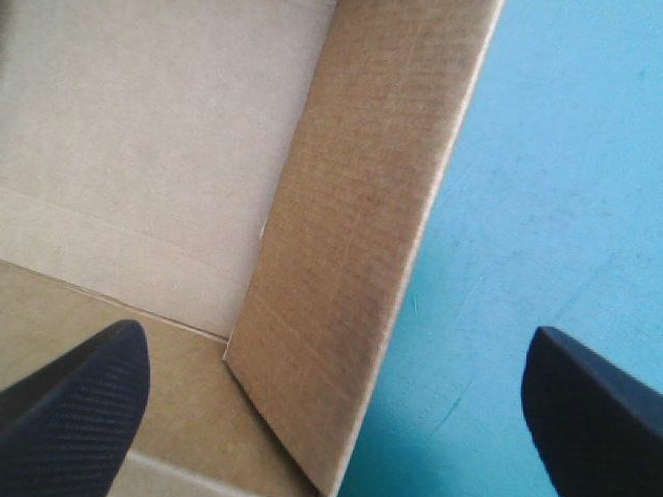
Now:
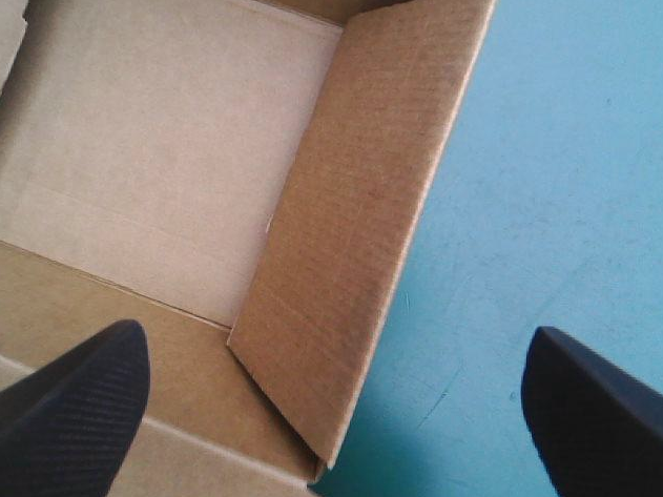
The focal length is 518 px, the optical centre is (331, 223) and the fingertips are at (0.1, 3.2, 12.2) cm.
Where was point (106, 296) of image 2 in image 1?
[90, 309]
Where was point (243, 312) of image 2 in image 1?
[238, 324]
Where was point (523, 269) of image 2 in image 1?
[543, 267]
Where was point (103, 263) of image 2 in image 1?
[86, 272]
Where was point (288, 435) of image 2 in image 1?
[286, 463]
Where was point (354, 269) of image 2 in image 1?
[353, 285]
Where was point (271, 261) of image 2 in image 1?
[266, 270]
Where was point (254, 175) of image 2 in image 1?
[244, 173]
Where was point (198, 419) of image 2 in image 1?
[187, 449]
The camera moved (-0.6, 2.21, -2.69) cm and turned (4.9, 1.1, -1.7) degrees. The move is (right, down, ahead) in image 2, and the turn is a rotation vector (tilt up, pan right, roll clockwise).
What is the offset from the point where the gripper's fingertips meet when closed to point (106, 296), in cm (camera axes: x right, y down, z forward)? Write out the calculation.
In image 1: (90, 309)
Lens distortion: small
Corrected for the turn = (90, 309) rotated by (-4.9, -1.1, 1.7) degrees = (70, 349)
Shift in y = 349 - 296 = 53 px
Pixels from centre = 349 - 223 = 126 px
Depth = (focal length * move down - pixels from centre * move ahead) / shift = (518 * 2.21 - 126 * (-2.69)) / 53 = (1144.78 - (-338.94)) / 53 = 1483.72 / 53 = 28.0 cm
Right of the camera = (x - centre x) * depth / focal length = (106 - 331) * 28.0 / 518 = -12.2 cm
Down from the camera = (y - centre y) * depth / focal length = (296 - 223) * 28.0 / 518 = 3.9 cm
Offset = (right, down, depth) - fingertips = (-12.2, 3.9, 28.0) - (0.1, 3.2, 12.2) = (-12.3, 0.7, 15.8) cm
Between the fingers? no
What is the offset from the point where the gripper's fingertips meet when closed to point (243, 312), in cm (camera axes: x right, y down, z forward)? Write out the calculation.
In image 1: (238, 324)
Lens distortion: small
Corrected for the turn = (238, 324) rotated by (-4.9, -1.1, 1.7) degrees = (222, 368)
Shift in y = 368 - 312 = 56 px
Pixels from centre = 368 - 223 = 145 px
Depth = (focal length * move down - pixels from centre * move ahead) / shift = (518 * 2.21 - 145 * (-2.69)) / 56 = (1144.78 - (-390.05)) / 56 = 1534.83 / 56 = 27.4 cm
Right of the camera = (x - centre x) * depth / focal length = (243 - 331) * 27.4 / 518 = -4.7 cm
Down from the camera = (y - centre y) * depth / focal length = (312 - 223) * 27.4 / 518 = 4.7 cm
Offset = (right, down, depth) - fingertips = (-4.7, 4.7, 27.4) - (0.1, 3.2, 12.2) = (-4.8, 1.5, 15.2) cm
Between the fingers? no
